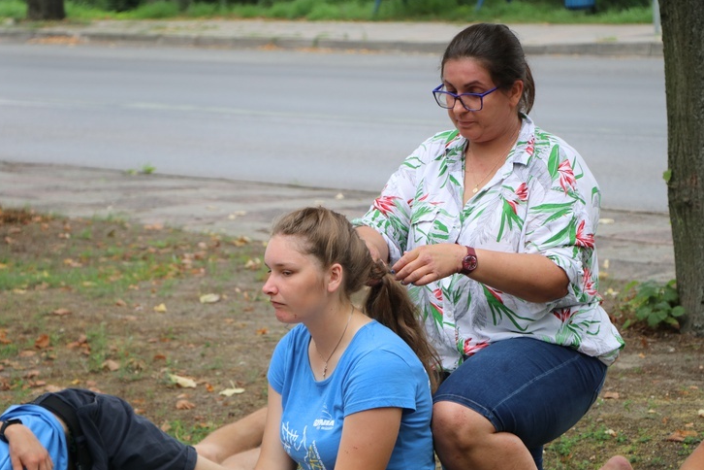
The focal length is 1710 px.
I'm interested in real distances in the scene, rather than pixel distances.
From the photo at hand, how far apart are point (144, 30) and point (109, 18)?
5.29 meters

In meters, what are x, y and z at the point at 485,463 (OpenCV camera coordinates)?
(0.37, 0.63, 4.72)

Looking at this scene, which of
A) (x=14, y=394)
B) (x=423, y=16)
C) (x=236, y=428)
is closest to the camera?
(x=236, y=428)

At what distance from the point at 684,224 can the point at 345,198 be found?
6.37m

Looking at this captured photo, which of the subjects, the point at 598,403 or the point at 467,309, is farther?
the point at 598,403

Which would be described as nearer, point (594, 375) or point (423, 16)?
point (594, 375)

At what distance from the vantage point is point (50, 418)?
4.96 meters

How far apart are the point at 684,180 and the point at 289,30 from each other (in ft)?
93.6

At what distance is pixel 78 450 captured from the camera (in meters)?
5.02

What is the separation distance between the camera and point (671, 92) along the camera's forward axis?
789 centimetres

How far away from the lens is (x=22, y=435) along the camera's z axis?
4756 mm

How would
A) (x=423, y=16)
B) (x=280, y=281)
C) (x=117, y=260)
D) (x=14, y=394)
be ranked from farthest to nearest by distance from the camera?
(x=423, y=16), (x=117, y=260), (x=14, y=394), (x=280, y=281)

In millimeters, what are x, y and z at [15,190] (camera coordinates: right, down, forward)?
(-2974, -389, 15093)

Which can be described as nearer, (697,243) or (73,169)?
(697,243)

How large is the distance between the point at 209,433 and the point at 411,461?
248 cm

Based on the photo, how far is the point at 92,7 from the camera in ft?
166

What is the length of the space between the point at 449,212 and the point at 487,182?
0.48ft

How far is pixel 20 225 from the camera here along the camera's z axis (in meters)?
12.7

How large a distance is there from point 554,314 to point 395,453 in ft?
2.49

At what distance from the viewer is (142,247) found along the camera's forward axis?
11848 millimetres

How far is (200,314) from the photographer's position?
31.5 feet

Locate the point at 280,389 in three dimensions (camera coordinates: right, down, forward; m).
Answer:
(-0.20, 0.44, 4.89)

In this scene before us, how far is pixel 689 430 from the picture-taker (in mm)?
6611
